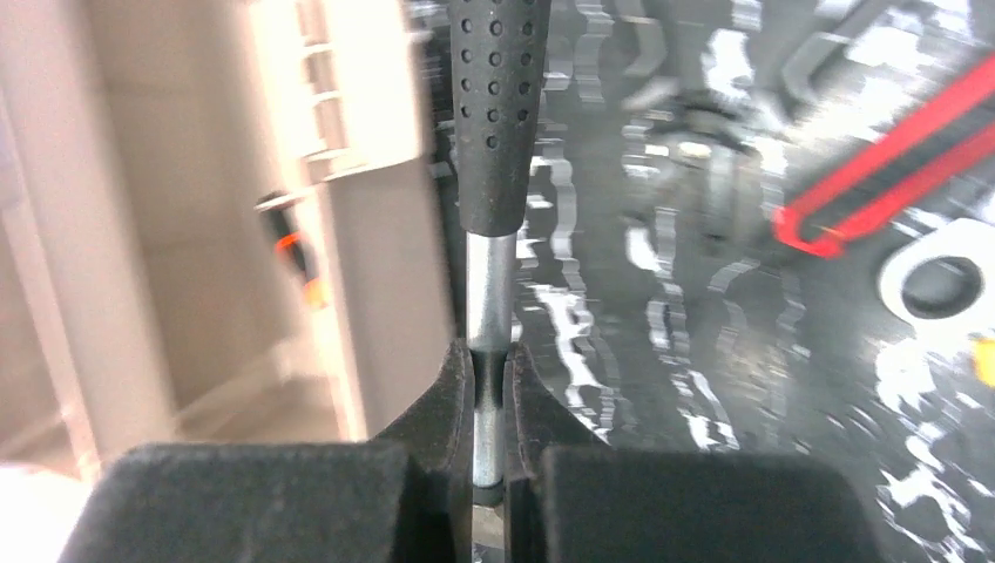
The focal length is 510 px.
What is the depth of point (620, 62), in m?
0.251
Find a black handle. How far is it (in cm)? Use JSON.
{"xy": [499, 26], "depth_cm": 8.2}
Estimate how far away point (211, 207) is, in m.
0.368
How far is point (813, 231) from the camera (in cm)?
22.4
